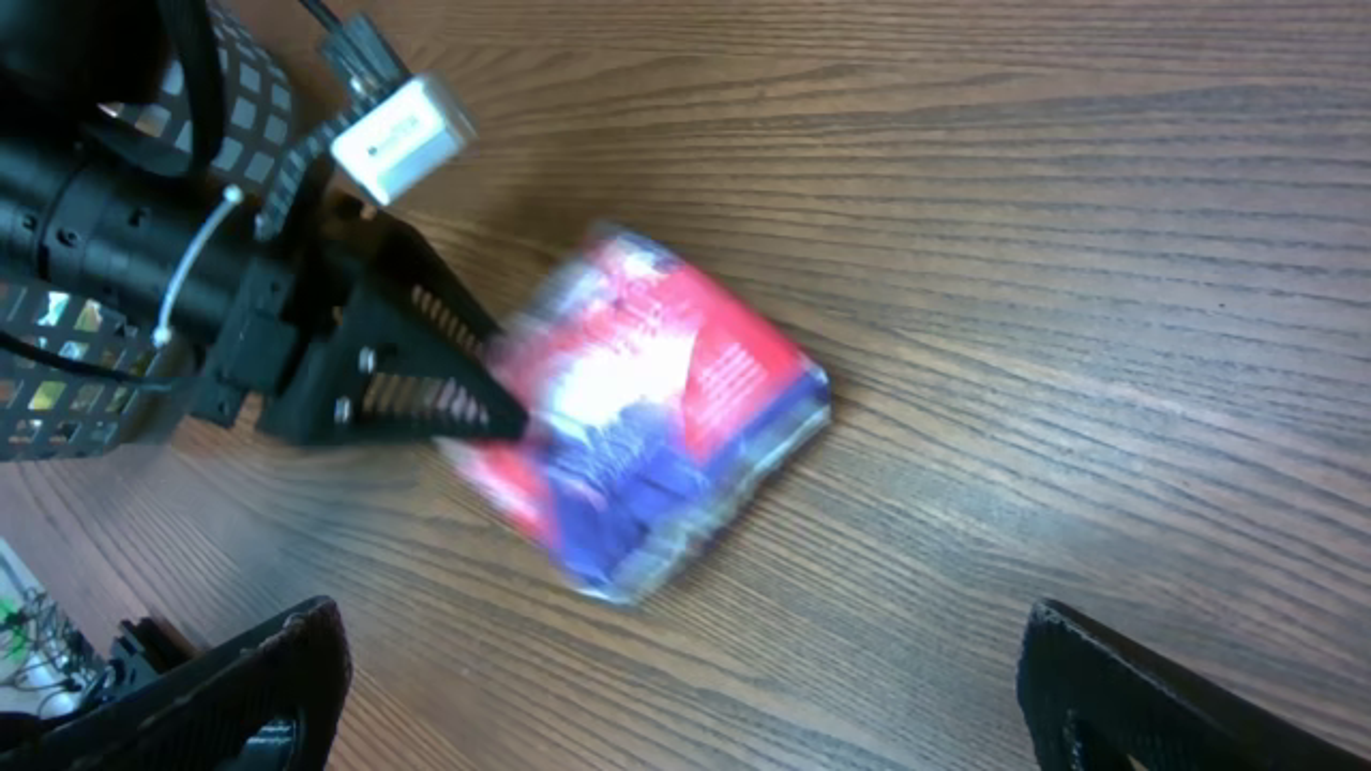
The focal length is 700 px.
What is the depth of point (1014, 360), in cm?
27.7
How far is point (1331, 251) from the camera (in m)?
0.234
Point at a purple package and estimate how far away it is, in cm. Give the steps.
Location: (669, 388)
Opposite edges: (519, 525), (737, 301)
Span in the image = sqrt((737 - 519)^2 + (525 - 301)^2) = 313 px
Actual span ≈ 13.6 cm
Depth = focal length * actual span / span in the image = 700 * 13.6 / 313 = 30.4 cm
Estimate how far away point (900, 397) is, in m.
0.296
